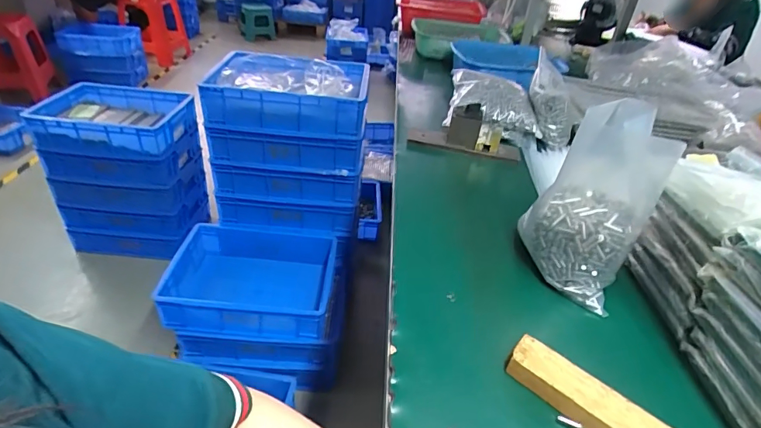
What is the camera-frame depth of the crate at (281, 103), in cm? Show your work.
Edge pixels: (198, 84), (367, 101)
Actual size across the line of sight ≈ 45.9 cm
Apparent size = √((367 - 198)² + (101 - 84)²) = 170 px
Focal length ≈ 440 px
Depth = focal length × actual size / apparent size = 440 × 45.9 / 170 = 118.8 cm
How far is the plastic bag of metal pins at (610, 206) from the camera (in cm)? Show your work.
Edge pixels: (646, 102), (557, 291)
Actual size across the line of sight ≈ 24.6 cm
Apparent size = √((646 - 557)² + (291 - 102)²) = 209 px
Depth = focal length × actual size / apparent size = 440 × 24.6 / 209 = 51.8 cm
